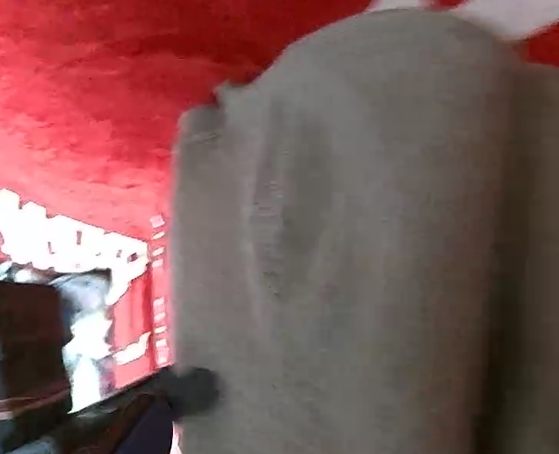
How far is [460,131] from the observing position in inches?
3.64

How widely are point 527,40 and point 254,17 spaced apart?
14.5cm

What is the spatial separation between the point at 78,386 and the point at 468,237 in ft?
3.797

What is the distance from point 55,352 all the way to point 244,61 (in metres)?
0.205

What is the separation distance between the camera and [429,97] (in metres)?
0.098

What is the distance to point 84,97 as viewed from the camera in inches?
11.63

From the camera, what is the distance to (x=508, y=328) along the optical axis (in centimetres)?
10.0

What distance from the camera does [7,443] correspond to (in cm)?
19.7

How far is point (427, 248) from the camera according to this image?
0.097 m

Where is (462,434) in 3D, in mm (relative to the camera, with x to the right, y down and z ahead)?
(41, 48, 96)

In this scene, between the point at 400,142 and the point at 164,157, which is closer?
the point at 400,142

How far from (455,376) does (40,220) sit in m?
0.758

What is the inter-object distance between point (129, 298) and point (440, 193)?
775 mm

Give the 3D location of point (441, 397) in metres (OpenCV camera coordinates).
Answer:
(0.035, 0.038, 0.095)

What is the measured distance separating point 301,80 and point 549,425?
4.71 inches

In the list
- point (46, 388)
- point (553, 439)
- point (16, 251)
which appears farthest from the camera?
point (16, 251)

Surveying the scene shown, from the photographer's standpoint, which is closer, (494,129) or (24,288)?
(494,129)

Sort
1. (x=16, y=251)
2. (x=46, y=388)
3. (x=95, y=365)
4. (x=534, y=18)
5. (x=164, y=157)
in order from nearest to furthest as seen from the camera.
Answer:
(x=534, y=18) < (x=46, y=388) < (x=164, y=157) < (x=16, y=251) < (x=95, y=365)

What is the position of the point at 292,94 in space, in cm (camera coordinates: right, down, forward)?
(0.3, -4.2, 14.6)

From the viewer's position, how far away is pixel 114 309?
0.928 m

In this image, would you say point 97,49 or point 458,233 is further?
point 97,49

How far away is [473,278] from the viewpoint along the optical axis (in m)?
0.094

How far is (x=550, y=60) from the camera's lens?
0.107 metres
